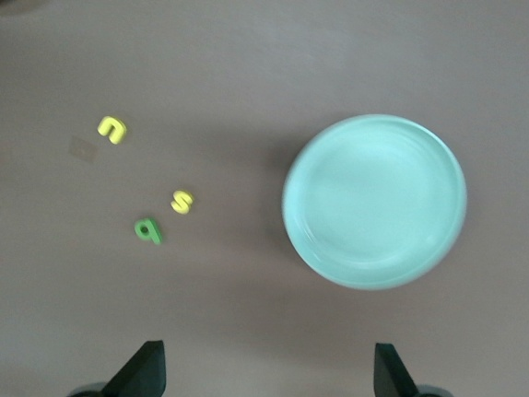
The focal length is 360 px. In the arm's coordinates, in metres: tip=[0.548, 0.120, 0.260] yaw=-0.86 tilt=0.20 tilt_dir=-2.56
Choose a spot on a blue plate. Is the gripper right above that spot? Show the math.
Blue plate: at (375, 192)
Where the gripper would land: (291, 207)
Offset right in the picture ≈ 0.097 m
Offset up in the picture ≈ 0.012 m
Picture right, in the arm's axes = (cos(yaw), sin(yaw)) = (cos(-0.86), sin(-0.86)) = (0.652, -0.758)
Picture up, in the arm's axes = (-sin(yaw), cos(yaw)) = (0.758, 0.652)
Move = offset right × picture right + offset up × picture up = 0.097 × (0.652, -0.758) + 0.012 × (0.758, 0.652) = (0.072, -0.066) m
New position = tip + move = (0.548, 0.120) + (0.072, -0.066) = (0.620, 0.054) m
Length of the move = √(0.072² + (-0.066)²) = 0.098 m
Lined up (within 0.02 m)? 0.098 ≥ 0.02, so no
